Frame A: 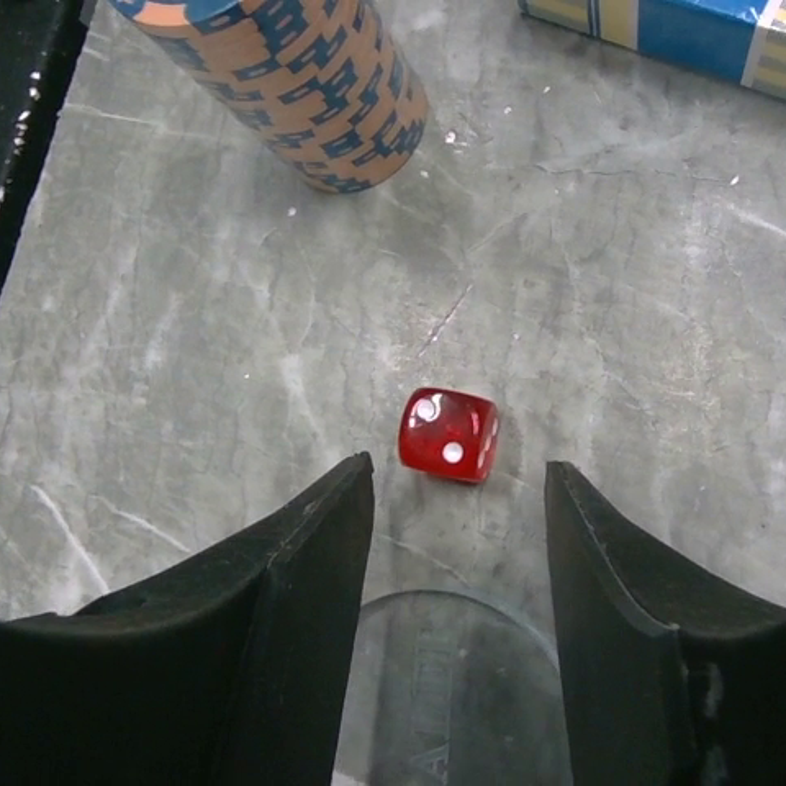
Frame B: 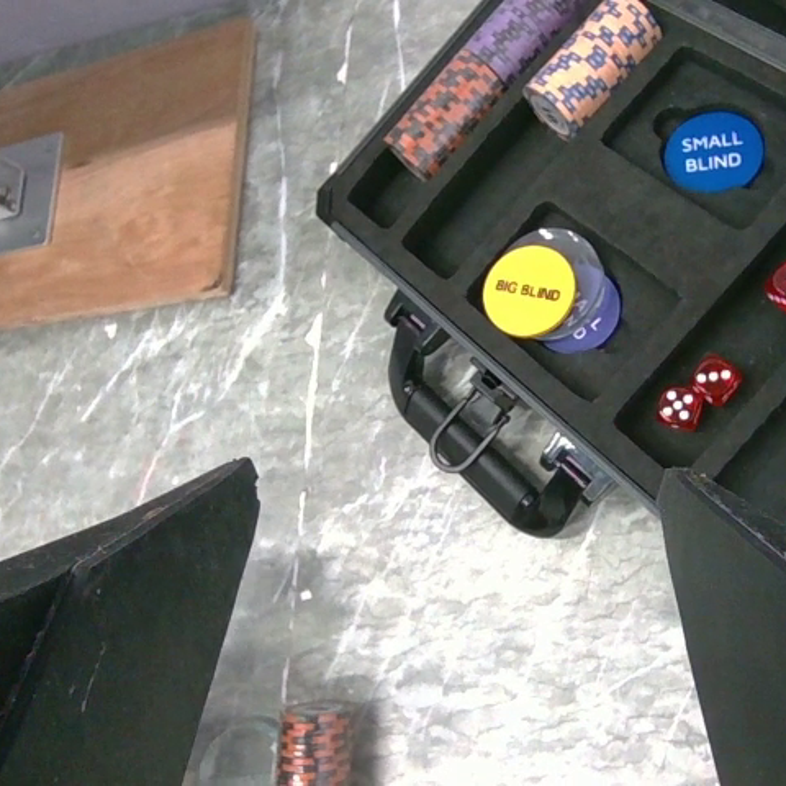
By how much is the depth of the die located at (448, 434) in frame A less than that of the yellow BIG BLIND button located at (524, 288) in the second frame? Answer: 8 inches
